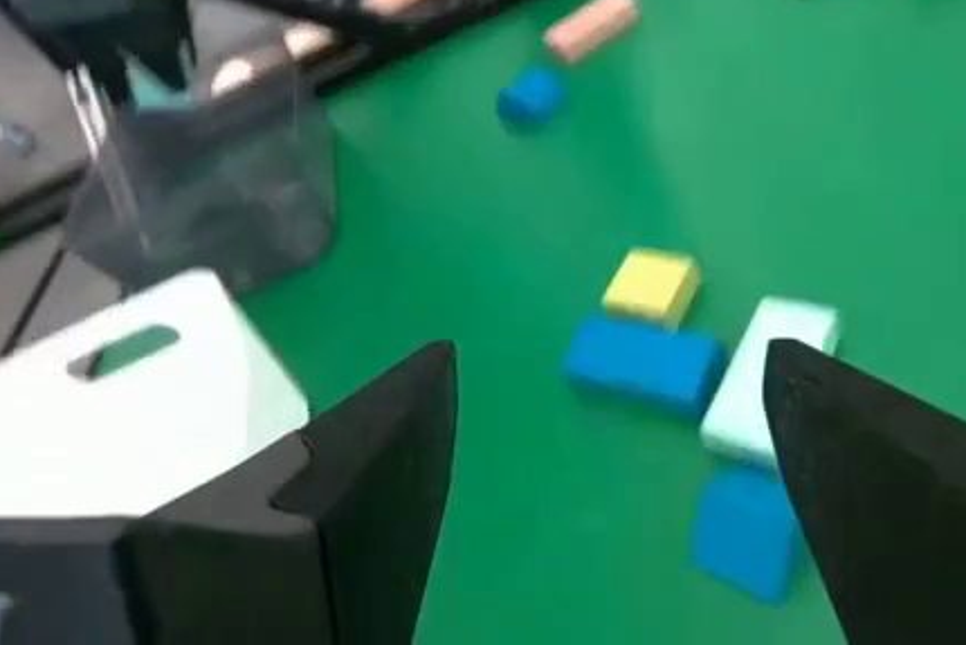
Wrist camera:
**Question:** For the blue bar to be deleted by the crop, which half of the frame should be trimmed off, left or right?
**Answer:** right

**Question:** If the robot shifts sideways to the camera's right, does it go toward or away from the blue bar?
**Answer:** toward

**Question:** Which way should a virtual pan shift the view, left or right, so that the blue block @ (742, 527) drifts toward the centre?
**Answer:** right

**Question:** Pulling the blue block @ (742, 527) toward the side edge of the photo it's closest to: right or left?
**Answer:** right

